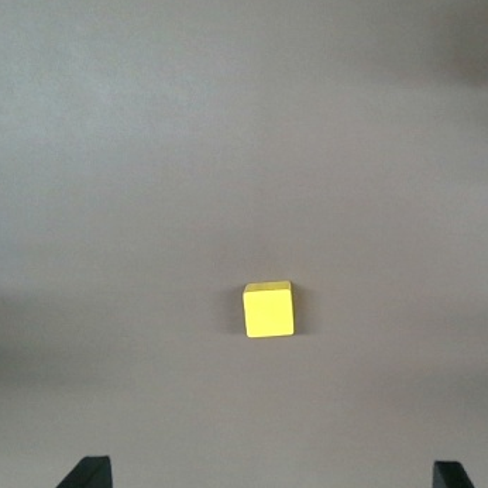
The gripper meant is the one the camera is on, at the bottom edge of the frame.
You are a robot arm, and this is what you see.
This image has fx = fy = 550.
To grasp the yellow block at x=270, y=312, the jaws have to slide left.
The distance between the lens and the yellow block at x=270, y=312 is 0.560 metres.
